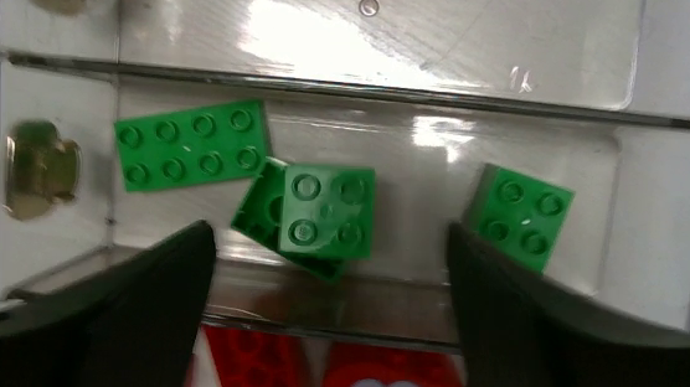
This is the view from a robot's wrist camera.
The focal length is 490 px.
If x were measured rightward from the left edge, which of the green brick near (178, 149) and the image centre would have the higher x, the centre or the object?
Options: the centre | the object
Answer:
the centre
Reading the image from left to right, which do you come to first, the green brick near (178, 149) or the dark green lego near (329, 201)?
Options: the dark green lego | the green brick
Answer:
the green brick
